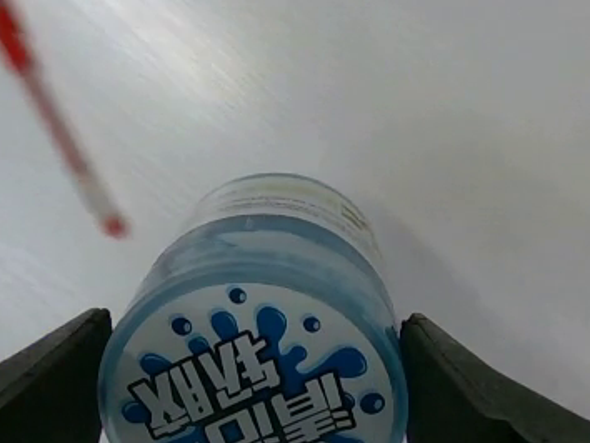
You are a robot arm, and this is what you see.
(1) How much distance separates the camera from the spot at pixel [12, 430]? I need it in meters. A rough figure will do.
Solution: 0.09 meters
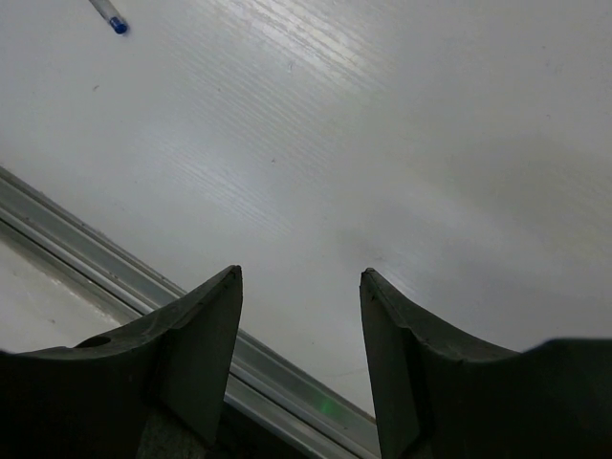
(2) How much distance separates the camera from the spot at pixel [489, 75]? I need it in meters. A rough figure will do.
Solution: 0.21 meters
